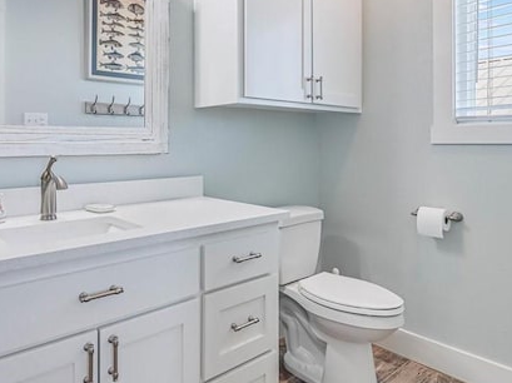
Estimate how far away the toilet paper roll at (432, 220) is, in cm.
197.2
